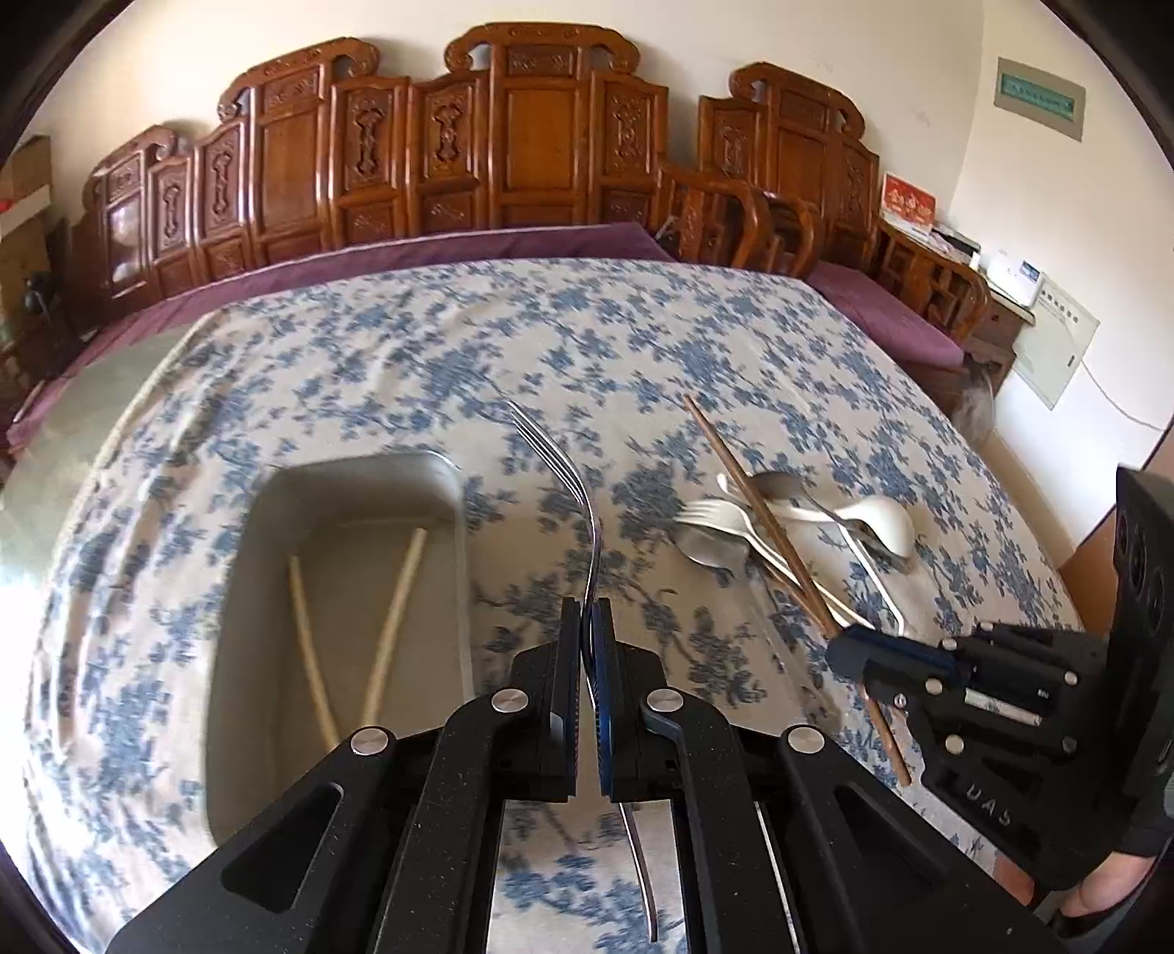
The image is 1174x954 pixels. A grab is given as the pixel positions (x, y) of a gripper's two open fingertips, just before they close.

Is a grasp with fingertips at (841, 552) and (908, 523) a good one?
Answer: Yes

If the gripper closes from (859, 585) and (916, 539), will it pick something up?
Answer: Yes

